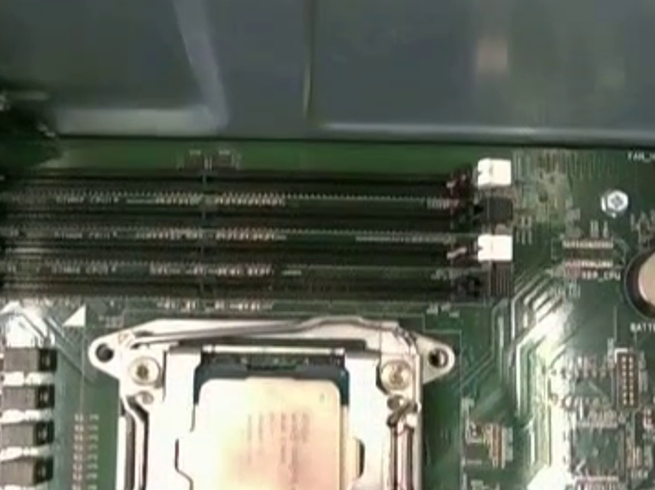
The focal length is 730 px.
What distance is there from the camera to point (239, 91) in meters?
0.19

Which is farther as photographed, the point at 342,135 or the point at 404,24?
the point at 342,135

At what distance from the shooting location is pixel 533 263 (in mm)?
212

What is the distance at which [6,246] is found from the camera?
201 millimetres

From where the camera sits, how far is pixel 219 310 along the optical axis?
8.00 inches

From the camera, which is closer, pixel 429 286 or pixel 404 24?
pixel 404 24

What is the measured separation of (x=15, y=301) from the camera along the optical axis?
0.660 ft

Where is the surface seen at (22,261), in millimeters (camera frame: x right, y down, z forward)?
(-86, 5, 202)

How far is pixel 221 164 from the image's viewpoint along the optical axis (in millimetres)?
211

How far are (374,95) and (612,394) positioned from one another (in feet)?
0.35

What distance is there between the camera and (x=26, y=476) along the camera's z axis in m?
0.19

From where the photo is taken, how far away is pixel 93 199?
0.21 m

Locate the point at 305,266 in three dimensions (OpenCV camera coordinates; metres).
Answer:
(-0.006, 0.006, 0.206)

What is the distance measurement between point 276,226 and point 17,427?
0.09 m

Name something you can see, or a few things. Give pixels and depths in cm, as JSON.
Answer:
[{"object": "green circuit board", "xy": [613, 425], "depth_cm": 20.4}]

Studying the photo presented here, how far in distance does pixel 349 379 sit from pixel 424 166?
0.07 meters

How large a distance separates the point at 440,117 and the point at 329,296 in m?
0.06
